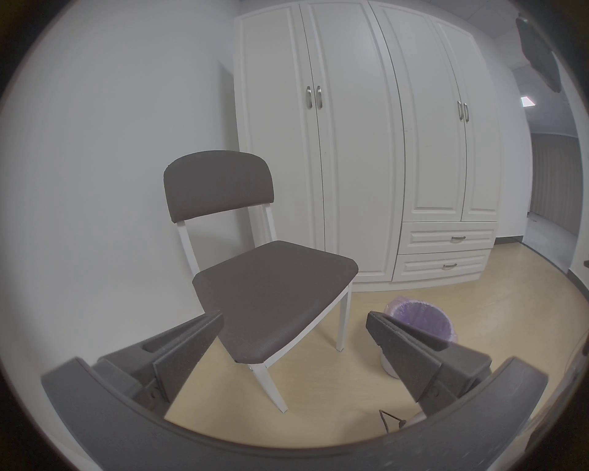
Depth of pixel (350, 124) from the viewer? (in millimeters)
597mm.

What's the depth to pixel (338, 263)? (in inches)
17.3in.

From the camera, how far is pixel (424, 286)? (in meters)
0.818m.

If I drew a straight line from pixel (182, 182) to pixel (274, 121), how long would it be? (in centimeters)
51.4cm.

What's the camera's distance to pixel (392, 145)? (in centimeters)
59.2cm.

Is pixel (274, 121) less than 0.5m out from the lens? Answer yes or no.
No.

